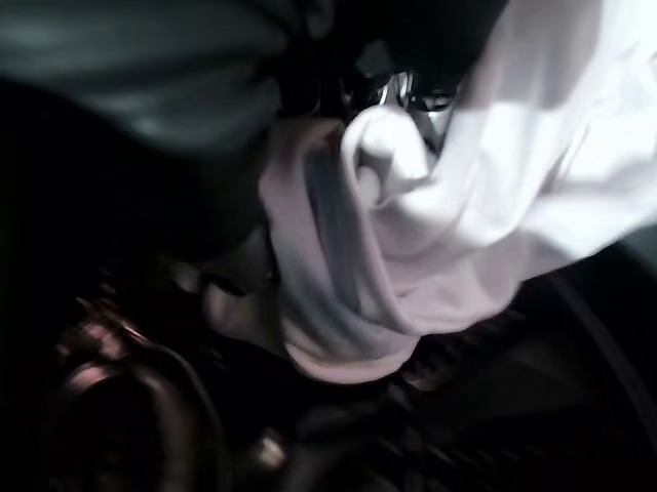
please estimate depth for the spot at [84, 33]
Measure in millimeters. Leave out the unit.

41

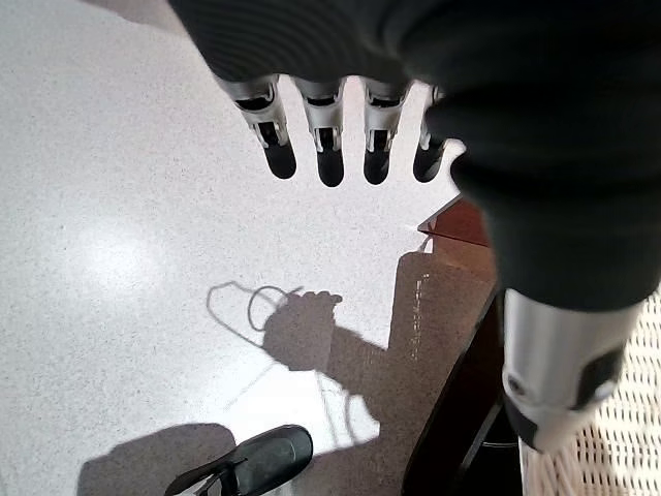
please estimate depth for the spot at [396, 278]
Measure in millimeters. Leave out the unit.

564

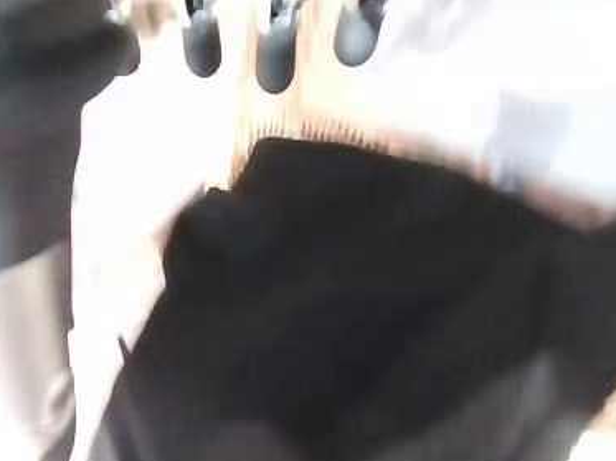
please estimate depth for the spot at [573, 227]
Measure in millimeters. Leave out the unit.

235

